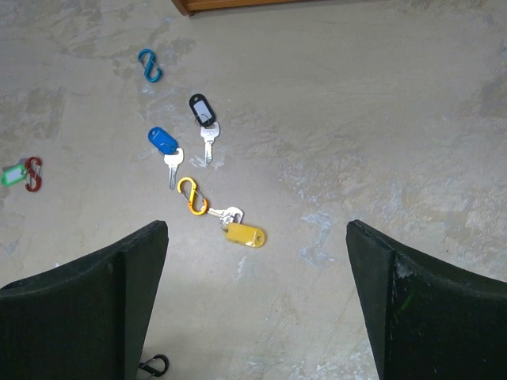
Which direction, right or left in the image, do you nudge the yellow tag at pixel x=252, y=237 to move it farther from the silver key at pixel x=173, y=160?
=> Right
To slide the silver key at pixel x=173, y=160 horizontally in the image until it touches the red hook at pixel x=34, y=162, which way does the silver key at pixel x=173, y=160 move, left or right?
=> Left
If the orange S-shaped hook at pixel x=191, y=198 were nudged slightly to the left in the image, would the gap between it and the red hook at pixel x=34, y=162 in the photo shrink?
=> Yes
